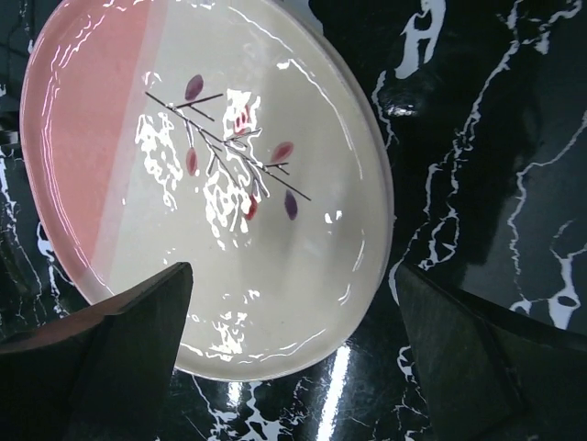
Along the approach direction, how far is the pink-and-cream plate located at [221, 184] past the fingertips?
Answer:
Around 5.3 cm.
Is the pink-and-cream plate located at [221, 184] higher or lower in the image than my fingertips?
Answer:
Higher.
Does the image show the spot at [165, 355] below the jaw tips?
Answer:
Yes.
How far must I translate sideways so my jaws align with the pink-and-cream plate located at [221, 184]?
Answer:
Left by 3.7 cm.
